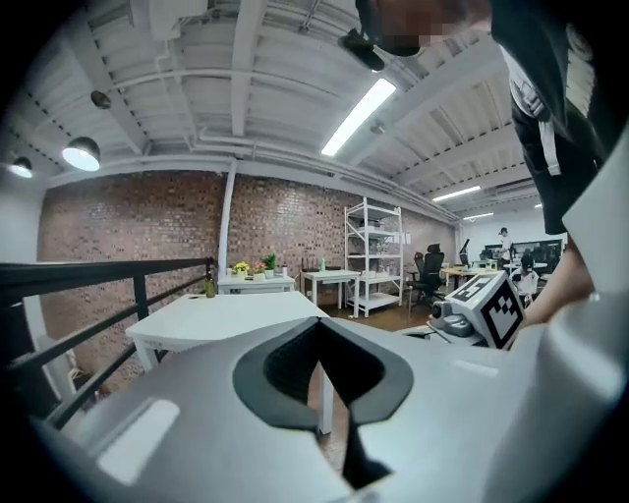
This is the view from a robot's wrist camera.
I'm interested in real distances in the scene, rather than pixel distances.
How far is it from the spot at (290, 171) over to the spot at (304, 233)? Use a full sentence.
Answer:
Between the spot at (290, 171) and the spot at (304, 233), the distance is 3.6 ft.
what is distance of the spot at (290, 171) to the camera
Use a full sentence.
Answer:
The camera's distance to the spot at (290, 171) comes out to 7.8 ft.
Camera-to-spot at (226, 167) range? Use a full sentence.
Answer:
The spot at (226, 167) appears at a camera distance of 6.4 ft.
